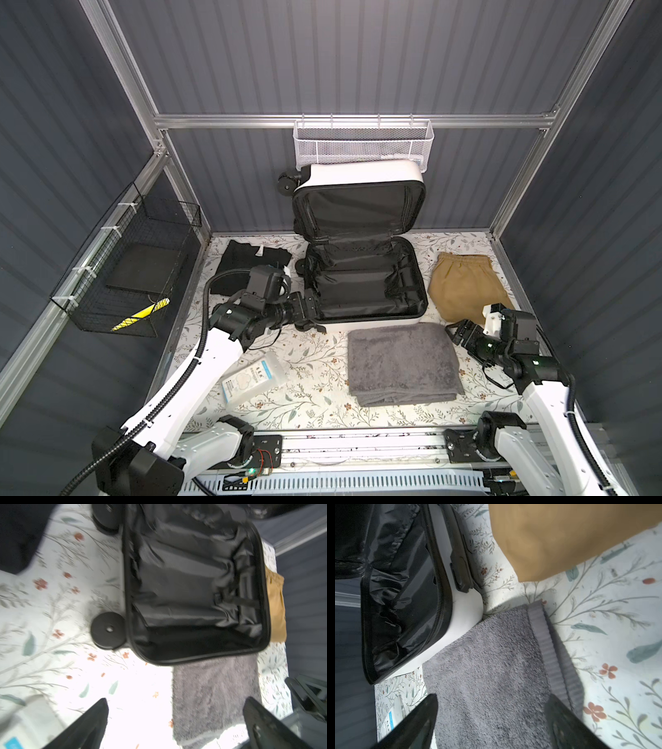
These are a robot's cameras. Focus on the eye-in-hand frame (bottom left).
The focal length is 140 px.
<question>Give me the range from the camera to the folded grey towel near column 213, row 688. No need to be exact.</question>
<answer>34 cm</answer>
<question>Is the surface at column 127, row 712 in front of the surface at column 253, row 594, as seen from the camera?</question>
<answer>Yes</answer>
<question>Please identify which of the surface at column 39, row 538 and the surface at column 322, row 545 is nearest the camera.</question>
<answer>The surface at column 39, row 538</answer>
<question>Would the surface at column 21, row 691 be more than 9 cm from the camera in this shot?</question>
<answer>Yes</answer>
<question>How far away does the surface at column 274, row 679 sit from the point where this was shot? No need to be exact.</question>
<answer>50 cm</answer>
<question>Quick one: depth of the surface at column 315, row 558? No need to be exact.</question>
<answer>54 cm</answer>
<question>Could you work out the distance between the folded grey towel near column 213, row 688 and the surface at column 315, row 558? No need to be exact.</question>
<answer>71 cm</answer>
